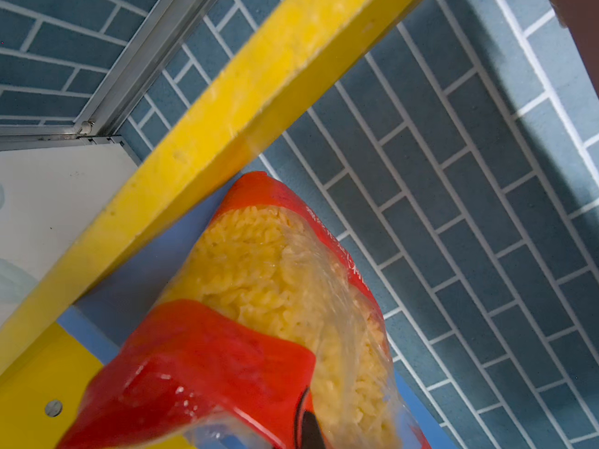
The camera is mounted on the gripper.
Q1. depth of the spot at pixel <255, 380>
Round it.
A1. Close to 8 cm.

Q2. i need the depth for the spot at pixel <46, 46>
Round it.
A2. It's about 31 cm away.

Q3. Is the spot at pixel <36, 99> at less than 16 cm from the camera? Write 1 for yes and 0 for no.
A3. 0

